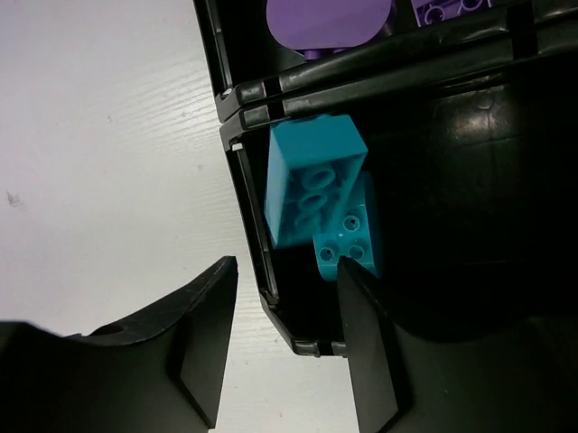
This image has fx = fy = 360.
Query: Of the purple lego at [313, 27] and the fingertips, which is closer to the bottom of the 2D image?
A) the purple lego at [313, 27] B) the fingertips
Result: B
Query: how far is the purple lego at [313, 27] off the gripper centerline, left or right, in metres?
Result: 0.013 metres right
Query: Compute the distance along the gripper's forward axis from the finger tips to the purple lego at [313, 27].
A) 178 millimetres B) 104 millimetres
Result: B
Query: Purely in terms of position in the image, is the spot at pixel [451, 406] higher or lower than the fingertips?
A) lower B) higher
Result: A
